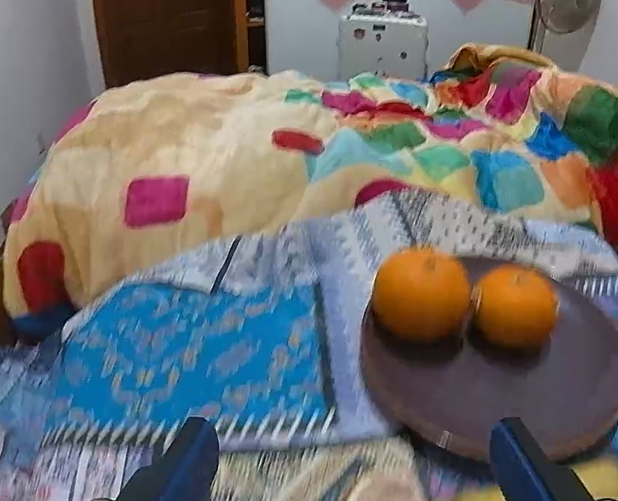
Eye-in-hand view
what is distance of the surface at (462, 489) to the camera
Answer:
approximately 19.8cm
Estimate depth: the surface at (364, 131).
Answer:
approximately 76.2cm
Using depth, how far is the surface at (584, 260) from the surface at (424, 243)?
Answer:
approximately 17.0cm
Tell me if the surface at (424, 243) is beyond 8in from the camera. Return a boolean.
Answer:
true
